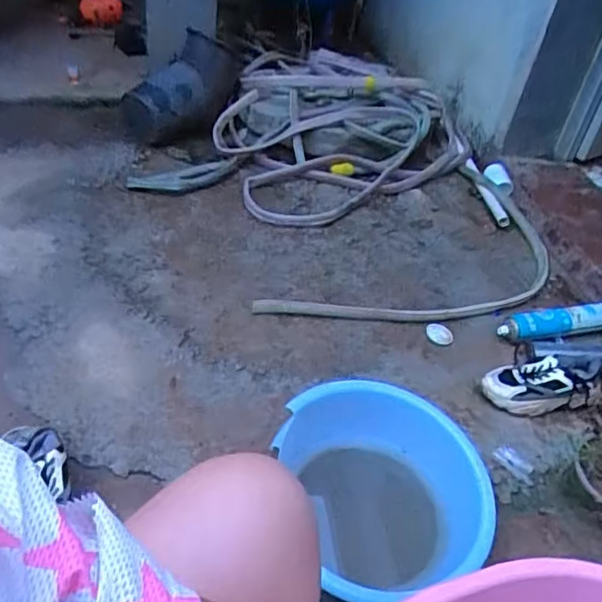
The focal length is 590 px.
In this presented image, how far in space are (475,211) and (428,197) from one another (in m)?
0.145

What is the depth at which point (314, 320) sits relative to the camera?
1314mm

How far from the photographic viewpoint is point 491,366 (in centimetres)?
120.3

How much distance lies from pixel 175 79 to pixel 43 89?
0.404 meters

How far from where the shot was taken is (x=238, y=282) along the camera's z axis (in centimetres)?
137.8

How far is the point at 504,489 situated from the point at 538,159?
1.097 m

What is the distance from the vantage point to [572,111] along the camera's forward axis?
66.84 inches

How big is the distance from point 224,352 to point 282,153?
0.708 meters

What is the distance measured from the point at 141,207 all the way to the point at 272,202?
1.178 feet

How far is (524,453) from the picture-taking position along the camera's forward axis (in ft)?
3.566

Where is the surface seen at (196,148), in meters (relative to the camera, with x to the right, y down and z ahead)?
(-0.291, -0.423, 1.627)

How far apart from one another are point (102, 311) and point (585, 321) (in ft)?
3.433

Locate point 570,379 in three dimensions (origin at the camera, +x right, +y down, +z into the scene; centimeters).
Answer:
(51.9, 15.1, 112.6)

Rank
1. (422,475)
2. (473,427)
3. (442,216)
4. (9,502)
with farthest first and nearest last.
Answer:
(442,216) > (473,427) > (422,475) > (9,502)

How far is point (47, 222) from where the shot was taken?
1423 mm

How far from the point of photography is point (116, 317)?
4.023ft

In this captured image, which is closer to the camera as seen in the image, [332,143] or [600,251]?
[600,251]

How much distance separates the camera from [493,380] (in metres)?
1.149

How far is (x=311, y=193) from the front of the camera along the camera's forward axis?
165.0cm

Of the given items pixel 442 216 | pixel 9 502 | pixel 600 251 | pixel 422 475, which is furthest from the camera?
pixel 442 216

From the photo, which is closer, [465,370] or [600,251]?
[465,370]

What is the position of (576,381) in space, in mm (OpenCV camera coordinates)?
(529, 154, 1126)

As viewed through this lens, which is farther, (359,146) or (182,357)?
(359,146)
